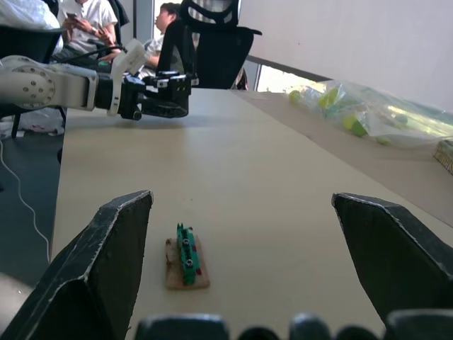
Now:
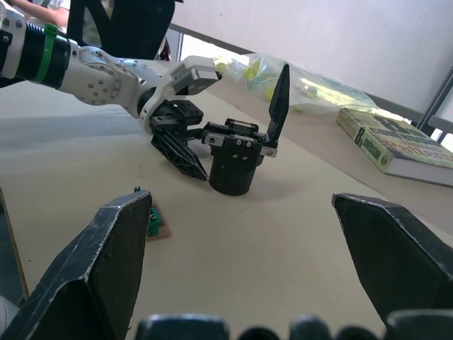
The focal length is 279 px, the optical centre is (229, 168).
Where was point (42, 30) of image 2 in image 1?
moved
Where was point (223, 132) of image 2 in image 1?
moved
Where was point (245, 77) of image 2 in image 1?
[321, 105]
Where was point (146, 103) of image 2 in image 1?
moved
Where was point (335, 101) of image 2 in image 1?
[433, 132]
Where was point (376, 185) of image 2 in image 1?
out of view
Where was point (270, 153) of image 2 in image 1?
hidden
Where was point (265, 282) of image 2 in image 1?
out of view
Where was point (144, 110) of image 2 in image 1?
moved
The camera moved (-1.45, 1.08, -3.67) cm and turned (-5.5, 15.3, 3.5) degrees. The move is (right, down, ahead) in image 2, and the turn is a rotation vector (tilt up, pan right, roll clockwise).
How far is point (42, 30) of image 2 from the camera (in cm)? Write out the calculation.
In image 1: it moved, so can't triangulate
Depth ≈ 27.7 cm
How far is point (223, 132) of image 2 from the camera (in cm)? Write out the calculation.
In image 1: it moved, so can't triangulate
Depth ≈ 28.7 cm
